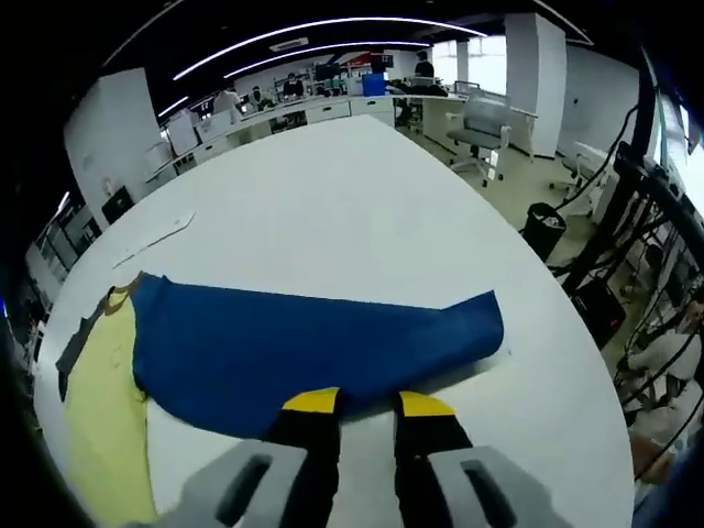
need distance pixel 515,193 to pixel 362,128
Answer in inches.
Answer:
74.7 inches.
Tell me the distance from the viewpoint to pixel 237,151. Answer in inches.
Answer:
26.1 inches.
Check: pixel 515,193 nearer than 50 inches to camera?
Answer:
Nope.
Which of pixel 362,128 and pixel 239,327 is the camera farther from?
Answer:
Pixel 362,128.
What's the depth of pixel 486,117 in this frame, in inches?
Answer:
63.7 inches.
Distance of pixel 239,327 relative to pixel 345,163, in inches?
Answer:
13.3 inches.
